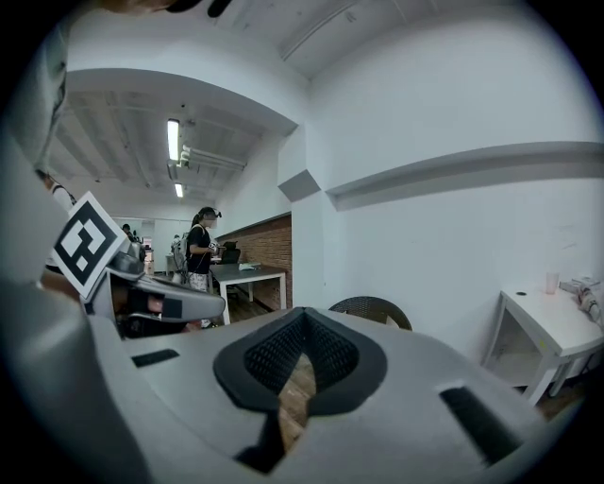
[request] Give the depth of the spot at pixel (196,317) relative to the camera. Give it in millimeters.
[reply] Looks like 124 millimeters.
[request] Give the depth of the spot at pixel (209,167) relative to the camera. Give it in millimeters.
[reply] Looks like 3147 millimeters.
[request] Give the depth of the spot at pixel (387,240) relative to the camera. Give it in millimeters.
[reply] Looks like 885 millimeters.
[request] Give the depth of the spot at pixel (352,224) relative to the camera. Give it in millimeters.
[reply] Looks like 1086 millimeters.
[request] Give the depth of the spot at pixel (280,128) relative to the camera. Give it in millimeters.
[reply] Looks like 1134 millimeters.
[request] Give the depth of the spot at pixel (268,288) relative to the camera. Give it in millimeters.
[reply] Looks like 2062 millimeters.
